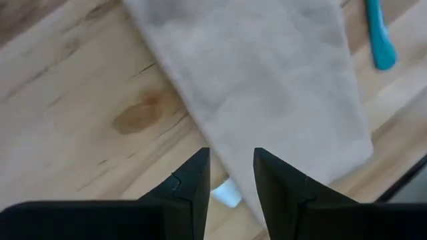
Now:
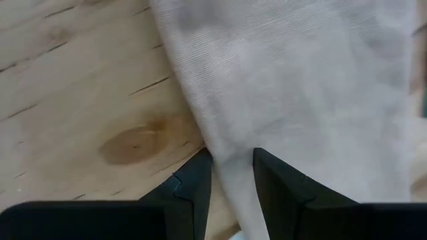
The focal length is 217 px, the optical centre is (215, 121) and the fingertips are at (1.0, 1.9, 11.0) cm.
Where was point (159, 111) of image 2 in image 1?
[151, 89]
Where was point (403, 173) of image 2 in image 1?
[360, 119]
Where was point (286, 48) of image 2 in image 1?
[237, 27]
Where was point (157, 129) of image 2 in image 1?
[152, 103]
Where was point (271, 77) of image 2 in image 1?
[231, 52]
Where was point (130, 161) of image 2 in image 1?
[136, 130]
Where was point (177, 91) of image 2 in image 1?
[160, 71]
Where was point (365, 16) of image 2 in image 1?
out of view
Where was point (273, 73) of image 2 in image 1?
[230, 49]
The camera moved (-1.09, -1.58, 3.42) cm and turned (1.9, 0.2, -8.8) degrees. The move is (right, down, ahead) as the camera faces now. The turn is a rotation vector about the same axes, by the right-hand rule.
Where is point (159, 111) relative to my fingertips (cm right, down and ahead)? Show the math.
Same point in image 1: (151, 89)
Lens distortion: small
Corrected for the turn = (151, 89) rotated by (-1.9, -0.2, 8.8) degrees = (156, 87)
Disparity in y = 87 - 111 = -24 px
Pixels from centre = 87 - 121 = -34 px
Depth = (focal length * move down - pixels from centre * move ahead) / disparity = (217 * (-1.58) - (-34) * 3.42) / (-24) = (-342.86 - (-116.28)) / (-24) = -226.58 / (-24) = 9.4 cm
Right of the camera = (x - centre x) * depth / focal length = (159 - 215) * 9.4 / 217 = -2.4 cm
Down from the camera = (y - centre y) * depth / focal length = (111 - 121) * 9.4 / 217 = -0.4 cm
Offset = (right, down, depth) - fingertips = (-2.4, -0.4, 9.4) - (1.0, 1.9, 11.0) = (-3.4, -2.3, -1.6) cm
Would closing now pinch that exact spot? no
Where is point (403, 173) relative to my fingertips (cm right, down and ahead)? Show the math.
Same point in image 1: (360, 119)
Lens distortion: small
Corrected for the turn = (360, 119) rotated by (-1.9, -0.2, 8.8) degrees = (357, 148)
Disparity in x = 357 - 403 = -46 px
Pixels from centre = 357 - 215 = 142 px
Depth = (focal length * move right - pixels from centre * move ahead) / disparity = (217 * (-1.09) - 142 * 3.42) / (-46) = (-236.53 - 485.64) / (-46) = -722.17 / (-46) = 15.7 cm
Right of the camera ≈ 13.8 cm
Down from the camera ≈ 3.8 cm
Offset = (right, down, depth) - fingertips = (13.8, 3.8, 15.7) - (1.0, 1.9, 11.0) = (12.8, 1.9, 4.7) cm
Would closing now pinch that exact spot? no
